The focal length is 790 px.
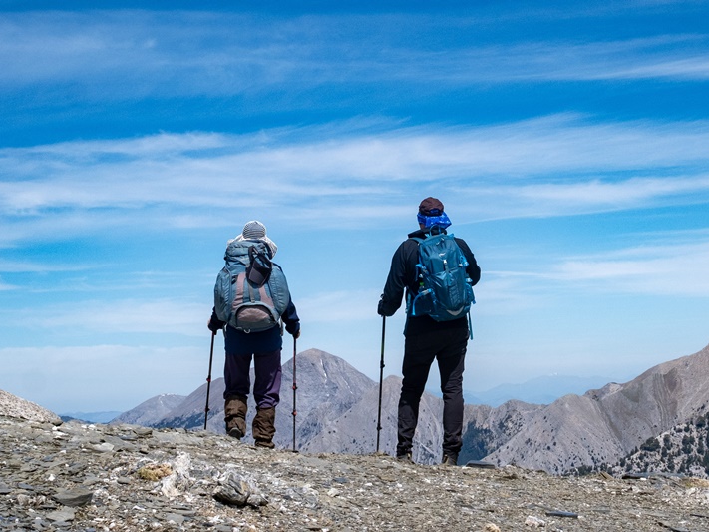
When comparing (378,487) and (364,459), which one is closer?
(378,487)

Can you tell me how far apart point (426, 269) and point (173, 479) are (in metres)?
6.27

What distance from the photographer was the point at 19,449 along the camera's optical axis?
9740mm

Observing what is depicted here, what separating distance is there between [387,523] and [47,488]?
3764 mm

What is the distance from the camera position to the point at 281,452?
12.5 meters

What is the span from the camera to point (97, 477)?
29.1ft

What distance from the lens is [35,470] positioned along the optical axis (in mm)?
8945

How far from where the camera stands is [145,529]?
7780mm

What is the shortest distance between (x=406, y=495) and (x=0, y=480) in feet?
16.4

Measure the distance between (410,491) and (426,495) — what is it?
236 millimetres

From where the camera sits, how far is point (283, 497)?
366 inches

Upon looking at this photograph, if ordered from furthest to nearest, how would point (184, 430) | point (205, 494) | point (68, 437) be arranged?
point (184, 430) → point (68, 437) → point (205, 494)

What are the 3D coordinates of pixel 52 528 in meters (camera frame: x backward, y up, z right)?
(-7.50, -2.48, -2.86)

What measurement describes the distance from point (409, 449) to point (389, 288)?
9.42 feet

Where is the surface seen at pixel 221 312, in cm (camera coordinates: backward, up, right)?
(-1396, -83, -234)

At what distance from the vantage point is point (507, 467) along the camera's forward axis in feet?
49.6

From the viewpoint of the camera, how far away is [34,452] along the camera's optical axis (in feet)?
31.8

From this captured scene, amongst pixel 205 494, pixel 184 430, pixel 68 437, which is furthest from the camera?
pixel 184 430

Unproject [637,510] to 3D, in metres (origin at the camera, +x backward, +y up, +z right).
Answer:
(-11.57, -3.56, 4.12)

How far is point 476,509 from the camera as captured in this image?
34.0 ft

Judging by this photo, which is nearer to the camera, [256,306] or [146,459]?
[146,459]

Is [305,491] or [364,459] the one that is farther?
[364,459]

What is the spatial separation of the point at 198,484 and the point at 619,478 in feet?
29.0
